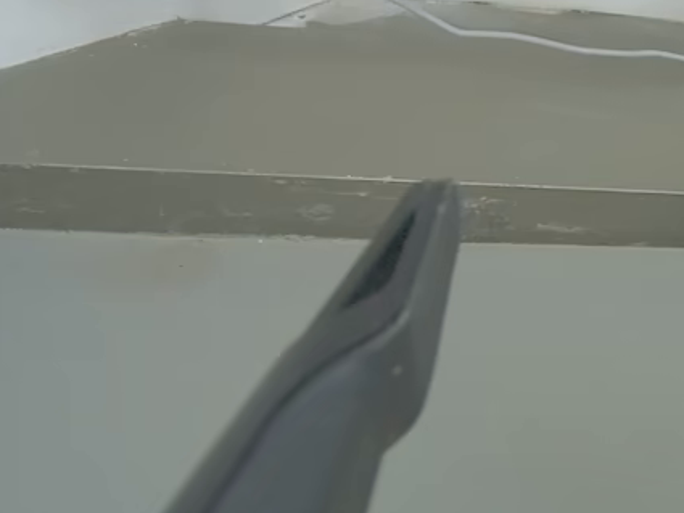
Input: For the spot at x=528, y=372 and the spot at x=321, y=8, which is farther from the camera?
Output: The spot at x=321, y=8.
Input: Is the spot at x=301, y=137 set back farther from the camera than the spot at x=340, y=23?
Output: Nope.
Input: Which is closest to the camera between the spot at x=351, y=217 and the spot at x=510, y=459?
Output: The spot at x=510, y=459.
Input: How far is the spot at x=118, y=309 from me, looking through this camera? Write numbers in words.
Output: Seventy-three centimetres.
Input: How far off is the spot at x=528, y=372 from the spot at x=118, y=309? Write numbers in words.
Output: Thirty-four centimetres.
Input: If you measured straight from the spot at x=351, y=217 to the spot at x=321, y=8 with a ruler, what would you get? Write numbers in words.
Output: Thirty centimetres.
